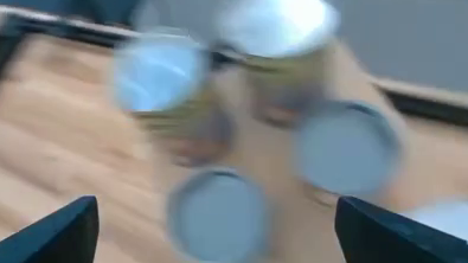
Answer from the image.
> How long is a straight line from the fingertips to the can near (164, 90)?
155 millimetres
